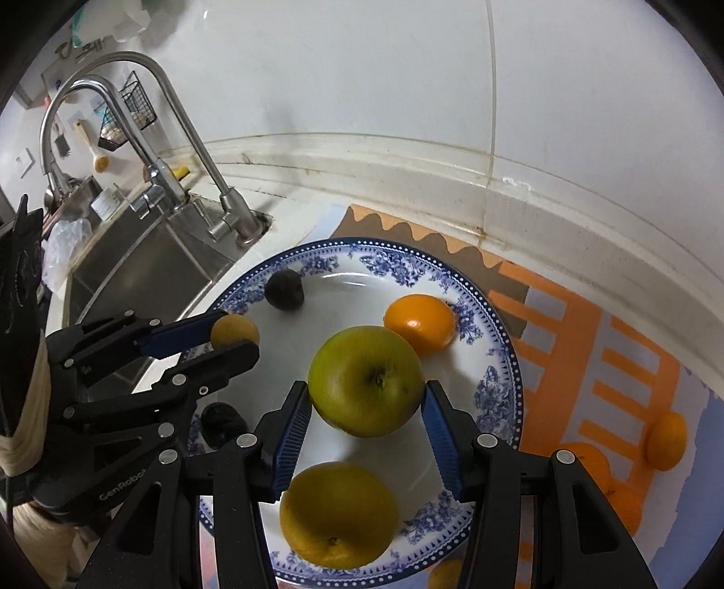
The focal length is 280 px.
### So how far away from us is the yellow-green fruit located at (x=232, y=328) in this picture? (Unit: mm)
I'd estimate 142 mm.

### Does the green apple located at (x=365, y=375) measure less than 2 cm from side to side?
no

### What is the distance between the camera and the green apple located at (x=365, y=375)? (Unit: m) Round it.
The green apple located at (x=365, y=375) sits about 0.10 m away.

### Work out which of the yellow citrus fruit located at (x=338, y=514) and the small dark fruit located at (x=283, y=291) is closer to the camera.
The yellow citrus fruit, it seems.

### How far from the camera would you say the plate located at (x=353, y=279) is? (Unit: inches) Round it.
Approximately 7 in.

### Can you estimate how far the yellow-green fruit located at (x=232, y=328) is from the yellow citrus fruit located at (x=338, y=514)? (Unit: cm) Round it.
~11 cm

